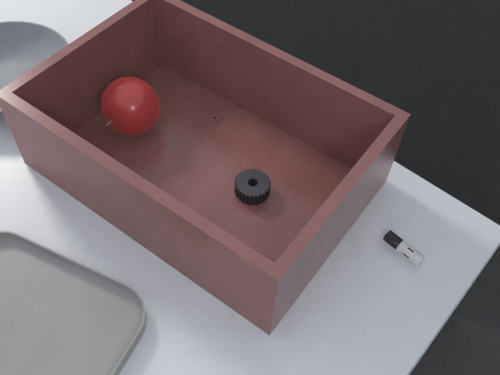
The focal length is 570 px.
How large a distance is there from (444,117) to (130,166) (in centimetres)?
63.2

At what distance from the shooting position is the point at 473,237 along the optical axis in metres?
0.676

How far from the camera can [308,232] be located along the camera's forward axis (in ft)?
1.737

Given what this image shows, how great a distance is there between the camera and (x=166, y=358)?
1.882 ft

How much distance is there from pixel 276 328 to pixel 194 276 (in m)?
0.104

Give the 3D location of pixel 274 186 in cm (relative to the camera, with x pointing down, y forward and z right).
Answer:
(-0.1, 70.9, 3.1)

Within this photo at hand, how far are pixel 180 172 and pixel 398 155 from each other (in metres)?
0.641

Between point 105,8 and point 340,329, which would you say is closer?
point 340,329

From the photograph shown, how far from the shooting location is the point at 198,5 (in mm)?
1360

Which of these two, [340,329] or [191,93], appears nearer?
[340,329]

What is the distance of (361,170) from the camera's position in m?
0.577

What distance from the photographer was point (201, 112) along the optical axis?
0.781 m

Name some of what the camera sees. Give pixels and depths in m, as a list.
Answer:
- battery (404, 248): 0.648 m

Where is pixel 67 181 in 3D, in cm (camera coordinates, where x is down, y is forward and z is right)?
(-0.7, 66.6, -21.4)

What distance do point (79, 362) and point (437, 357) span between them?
102.0cm

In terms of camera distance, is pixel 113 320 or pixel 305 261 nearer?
pixel 305 261

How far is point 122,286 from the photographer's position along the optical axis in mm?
608

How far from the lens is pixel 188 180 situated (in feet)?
2.328
